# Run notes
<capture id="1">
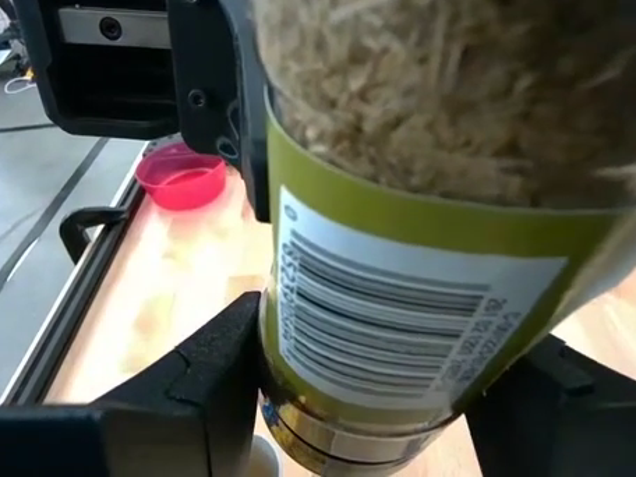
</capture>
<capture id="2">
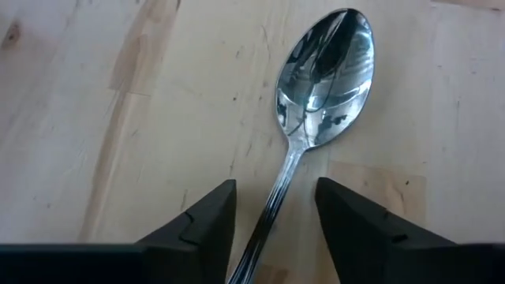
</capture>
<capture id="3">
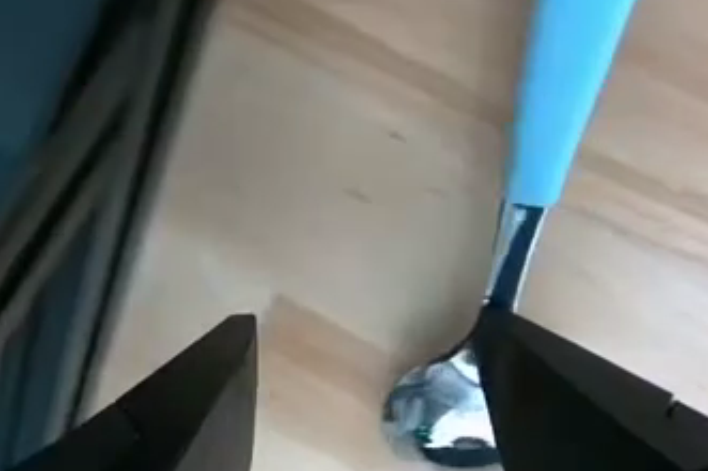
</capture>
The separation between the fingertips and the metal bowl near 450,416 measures 3 centimeters.
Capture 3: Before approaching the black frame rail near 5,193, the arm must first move 4 centimeters left and 3 centimeters up.
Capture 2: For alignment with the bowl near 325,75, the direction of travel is right.
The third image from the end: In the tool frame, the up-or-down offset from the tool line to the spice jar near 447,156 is 5 centimeters up.
